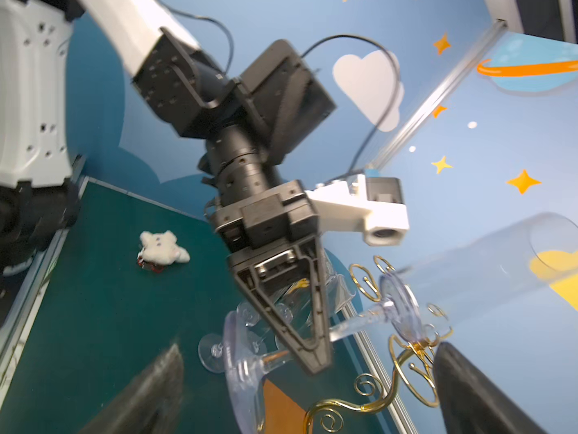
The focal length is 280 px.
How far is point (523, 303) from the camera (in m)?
0.578
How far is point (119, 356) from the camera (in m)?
0.408
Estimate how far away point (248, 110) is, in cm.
23.8
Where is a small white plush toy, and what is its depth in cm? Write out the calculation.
Pixel: (162, 251)
Edges: (163, 233), (164, 265)
Size in the image = sqrt((164 - 163)^2 + (265 - 233)^2) = 32 px
Actual size: about 6.5 cm
Depth = focal length * actual size / size in the image = 280 * 6.5 / 32 = 56.9 cm
